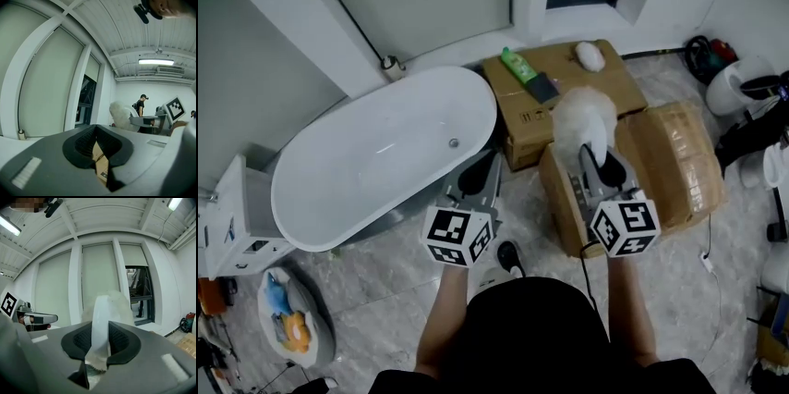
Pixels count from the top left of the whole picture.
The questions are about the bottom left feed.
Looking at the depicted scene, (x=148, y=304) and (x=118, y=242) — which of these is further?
(x=148, y=304)

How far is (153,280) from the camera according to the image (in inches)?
38.65

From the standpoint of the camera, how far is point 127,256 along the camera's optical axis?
1122mm

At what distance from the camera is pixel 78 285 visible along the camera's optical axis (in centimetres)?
112.2

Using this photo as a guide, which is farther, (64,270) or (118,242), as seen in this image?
(64,270)

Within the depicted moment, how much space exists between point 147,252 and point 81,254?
168.1 cm

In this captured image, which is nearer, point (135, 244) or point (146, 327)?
point (146, 327)

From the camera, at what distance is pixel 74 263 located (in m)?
1.12

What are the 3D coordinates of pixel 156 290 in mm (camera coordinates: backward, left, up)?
(-914, -1296, 126)

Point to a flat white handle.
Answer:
[100,326]

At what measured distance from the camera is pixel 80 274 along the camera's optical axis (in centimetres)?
120.0

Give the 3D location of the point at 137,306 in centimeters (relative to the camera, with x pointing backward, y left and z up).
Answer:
(-127.4, -100.6, -27.7)

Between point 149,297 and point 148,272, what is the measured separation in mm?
633

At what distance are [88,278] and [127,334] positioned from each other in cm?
125.3

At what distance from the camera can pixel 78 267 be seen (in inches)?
45.06

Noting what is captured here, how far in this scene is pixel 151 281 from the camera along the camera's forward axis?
1050 millimetres

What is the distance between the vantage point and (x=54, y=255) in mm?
1385

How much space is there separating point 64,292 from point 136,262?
72.80 inches
